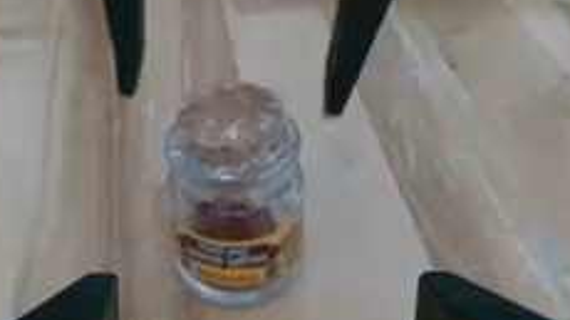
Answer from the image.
the jar at <236, 182> major axis length - 3 inches.
the jar at <236, 182> camera depth - 9 inches.
